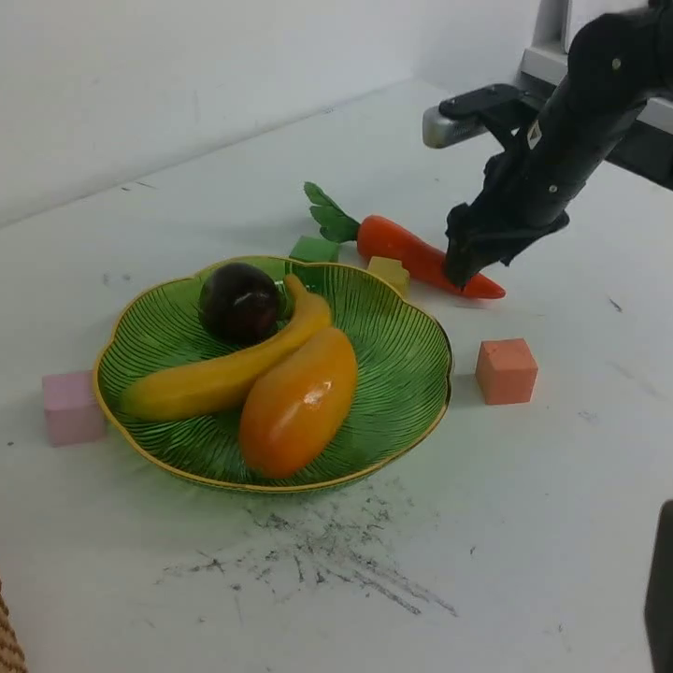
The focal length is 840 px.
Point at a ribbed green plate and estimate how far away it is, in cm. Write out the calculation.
Location: (162, 339)
Edge pixels: (98, 362), (450, 388)
Span in the image = sqrt((450 - 98)**2 + (388 - 362)**2) = 353 px
True span ~ 24.6 cm
Distance = focal length * true span / span in the image = 840 * 24.6 / 353 = 58.5 cm
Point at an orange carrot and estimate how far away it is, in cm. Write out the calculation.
Location: (382, 239)
Edge pixels: (311, 208), (500, 298)
Span in the image = sqrt((500 - 311)**2 + (298 - 208)**2) = 209 px
True span ~ 19.4 cm
Distance = focal length * true span / span in the image = 840 * 19.4 / 209 = 78.0 cm
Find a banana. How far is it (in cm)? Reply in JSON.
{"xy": [187, 391], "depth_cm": 56.2}
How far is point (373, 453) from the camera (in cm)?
57.1
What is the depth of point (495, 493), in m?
0.57
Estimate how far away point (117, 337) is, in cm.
60.8
